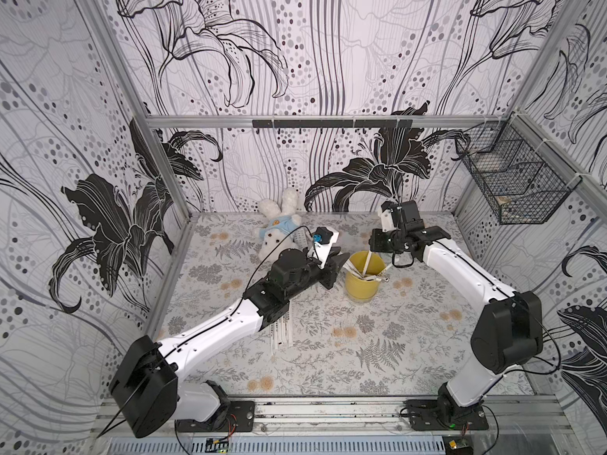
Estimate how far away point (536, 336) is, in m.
0.48
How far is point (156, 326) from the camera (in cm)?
94.8
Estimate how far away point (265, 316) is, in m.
0.56
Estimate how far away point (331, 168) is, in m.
1.11
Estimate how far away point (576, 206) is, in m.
0.73
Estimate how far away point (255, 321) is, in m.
0.54
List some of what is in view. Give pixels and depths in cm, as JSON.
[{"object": "black wire basket", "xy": [516, 172], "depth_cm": 91.0}, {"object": "grey slotted cable duct", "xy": [412, 447], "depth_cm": 71.2}]
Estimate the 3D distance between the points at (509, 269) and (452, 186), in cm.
39.5
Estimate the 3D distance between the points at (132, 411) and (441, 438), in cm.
71.5
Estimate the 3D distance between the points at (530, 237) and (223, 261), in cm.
103.1
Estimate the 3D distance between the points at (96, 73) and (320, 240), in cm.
73.6
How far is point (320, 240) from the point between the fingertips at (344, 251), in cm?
13.9
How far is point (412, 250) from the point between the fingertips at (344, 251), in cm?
16.8
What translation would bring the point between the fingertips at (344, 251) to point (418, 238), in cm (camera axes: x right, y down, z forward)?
14.9, -3.3, -10.6
